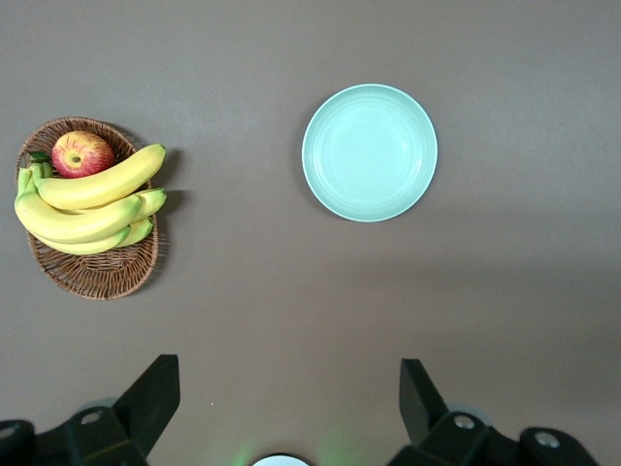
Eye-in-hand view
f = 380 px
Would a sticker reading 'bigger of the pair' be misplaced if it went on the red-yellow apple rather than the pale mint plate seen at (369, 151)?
yes
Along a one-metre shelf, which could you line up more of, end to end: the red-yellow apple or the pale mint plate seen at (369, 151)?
the red-yellow apple
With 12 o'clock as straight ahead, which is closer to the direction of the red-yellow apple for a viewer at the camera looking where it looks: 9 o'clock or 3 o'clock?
9 o'clock
